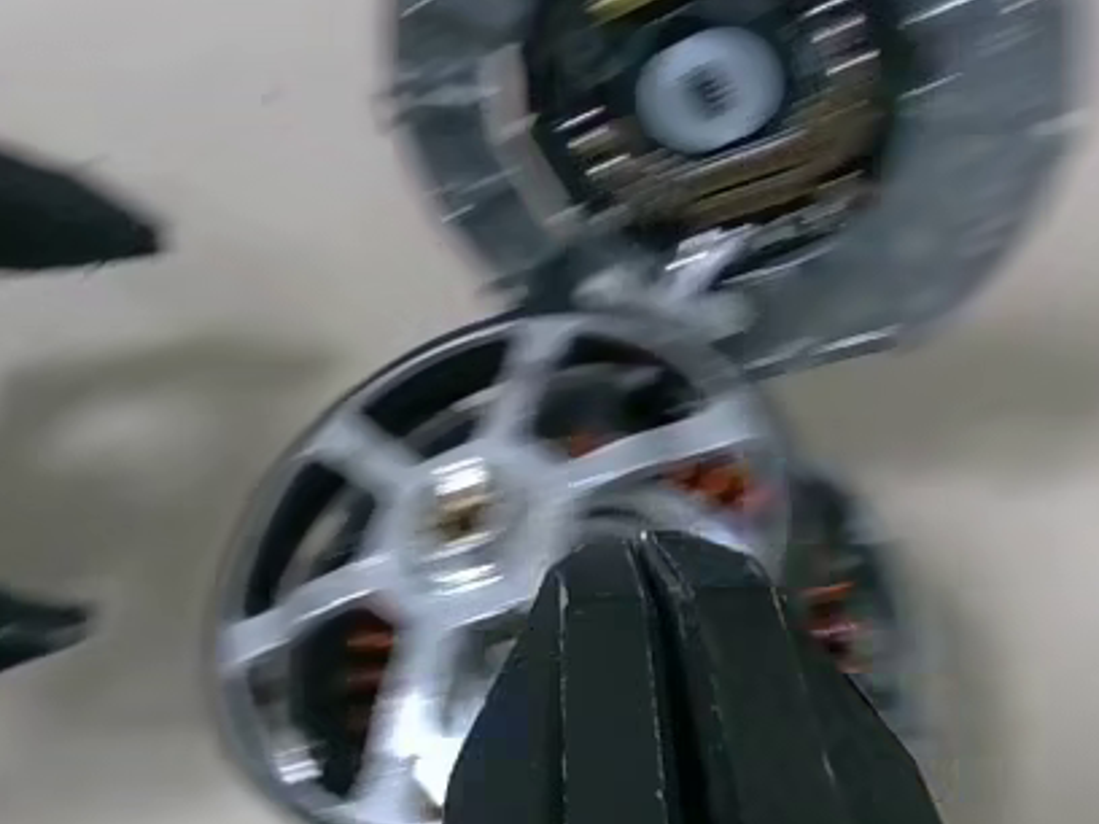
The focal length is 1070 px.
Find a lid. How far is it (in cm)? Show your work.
Pixel: (734, 68)
Edges: (391, 92), (1070, 92)
Apparent span = 1070 − 391 = 679 px
True span ≈ 8.9 cm
Depth = focal length × true span / apparent span = 1070 × 8.9 / 679 = 14.0 cm
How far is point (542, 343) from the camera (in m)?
0.13
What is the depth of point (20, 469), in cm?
21.3
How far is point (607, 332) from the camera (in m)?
0.14
